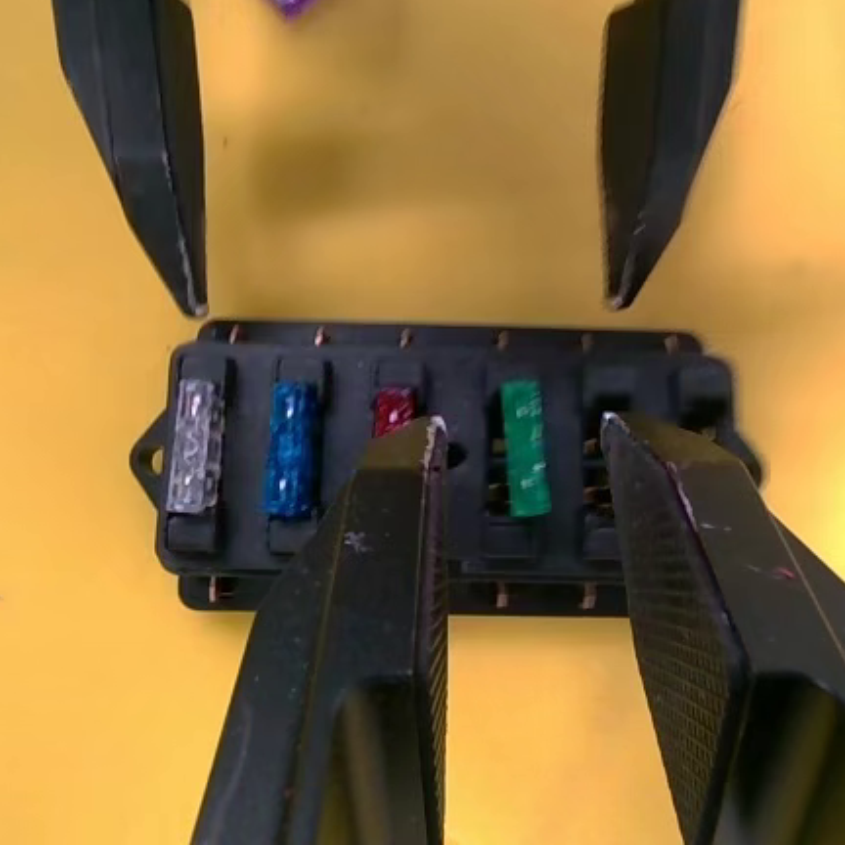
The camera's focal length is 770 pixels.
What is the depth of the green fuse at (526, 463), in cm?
12.0
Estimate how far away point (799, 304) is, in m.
0.147
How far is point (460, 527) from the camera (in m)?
0.119
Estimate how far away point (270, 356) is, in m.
0.122
